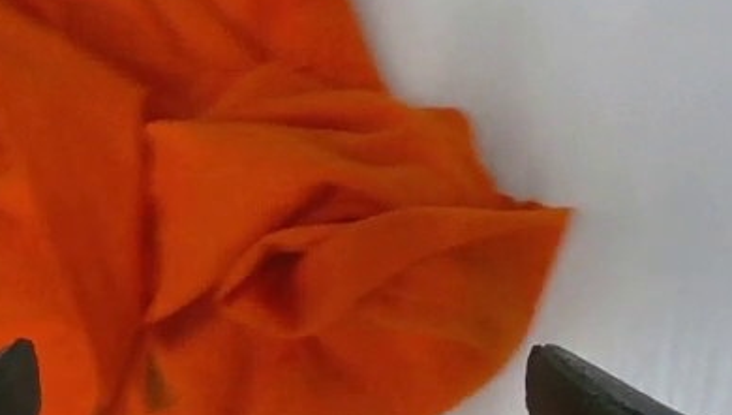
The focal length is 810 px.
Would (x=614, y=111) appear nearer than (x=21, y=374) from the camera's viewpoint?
No

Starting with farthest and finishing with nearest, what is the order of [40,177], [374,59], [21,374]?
1. [374,59]
2. [40,177]
3. [21,374]

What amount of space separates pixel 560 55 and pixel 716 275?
0.091 m

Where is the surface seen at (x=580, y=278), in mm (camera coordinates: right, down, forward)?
(73, 25, 283)

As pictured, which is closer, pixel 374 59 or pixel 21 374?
pixel 21 374

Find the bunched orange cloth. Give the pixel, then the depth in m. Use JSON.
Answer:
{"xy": [258, 248], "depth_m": 0.275}

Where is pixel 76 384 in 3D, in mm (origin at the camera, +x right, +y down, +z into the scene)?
(-104, 63, 280)

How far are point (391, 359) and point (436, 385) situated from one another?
0.018 meters

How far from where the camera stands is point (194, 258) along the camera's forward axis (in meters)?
0.280

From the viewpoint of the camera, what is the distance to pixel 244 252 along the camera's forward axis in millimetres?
276

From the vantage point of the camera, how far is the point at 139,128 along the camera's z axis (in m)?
0.292

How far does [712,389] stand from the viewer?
10.75 inches

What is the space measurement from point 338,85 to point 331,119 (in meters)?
0.014

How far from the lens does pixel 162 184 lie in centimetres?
28.8

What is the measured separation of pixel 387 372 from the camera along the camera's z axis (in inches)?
11.20

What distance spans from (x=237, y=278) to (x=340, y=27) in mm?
99

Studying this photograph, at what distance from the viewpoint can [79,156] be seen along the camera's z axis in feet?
0.934

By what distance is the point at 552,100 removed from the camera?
0.292 m
